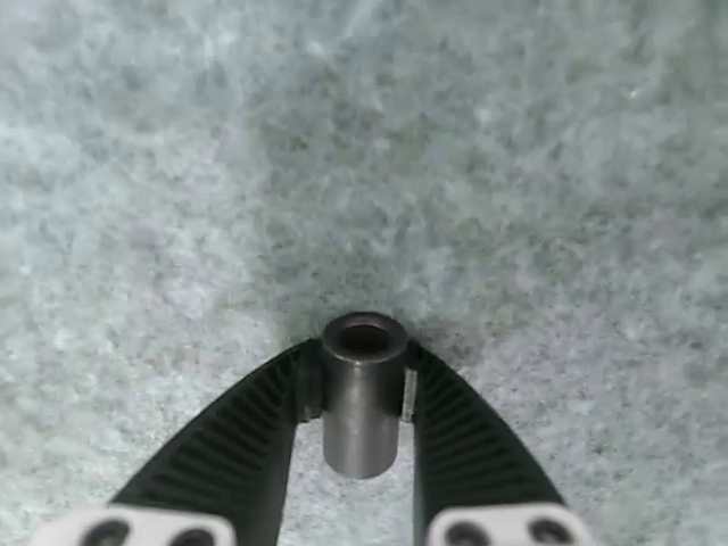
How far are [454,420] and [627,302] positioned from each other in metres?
0.046

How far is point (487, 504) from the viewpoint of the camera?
79 millimetres

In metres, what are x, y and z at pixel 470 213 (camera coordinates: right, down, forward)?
(0.018, -0.012, 0.099)

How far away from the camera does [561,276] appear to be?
106 millimetres

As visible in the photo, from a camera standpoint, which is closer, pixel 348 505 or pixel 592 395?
pixel 592 395

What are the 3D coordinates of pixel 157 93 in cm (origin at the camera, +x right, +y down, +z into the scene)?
(-3.7, -3.1, 8.8)

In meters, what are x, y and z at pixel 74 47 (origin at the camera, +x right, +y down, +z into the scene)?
(-0.049, -0.037, 0.084)

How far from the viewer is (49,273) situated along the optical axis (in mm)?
106

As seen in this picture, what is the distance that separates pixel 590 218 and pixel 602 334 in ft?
0.096

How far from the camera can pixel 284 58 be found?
85 mm

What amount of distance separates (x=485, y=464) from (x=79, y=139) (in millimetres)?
91

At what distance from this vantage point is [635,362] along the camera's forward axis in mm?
118

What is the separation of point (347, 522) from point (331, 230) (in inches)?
3.67

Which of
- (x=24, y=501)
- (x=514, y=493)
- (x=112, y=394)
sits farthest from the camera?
(x=24, y=501)

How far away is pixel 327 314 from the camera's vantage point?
0.363 ft

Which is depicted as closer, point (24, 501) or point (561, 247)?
point (561, 247)

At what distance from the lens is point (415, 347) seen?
0.114 m

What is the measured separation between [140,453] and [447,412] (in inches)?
3.33

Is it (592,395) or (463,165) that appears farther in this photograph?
(592,395)

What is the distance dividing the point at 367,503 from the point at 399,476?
1.4 cm

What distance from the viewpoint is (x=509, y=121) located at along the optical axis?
9.0cm

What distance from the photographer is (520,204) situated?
0.098m

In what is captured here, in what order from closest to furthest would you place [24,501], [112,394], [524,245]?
[524,245]
[112,394]
[24,501]
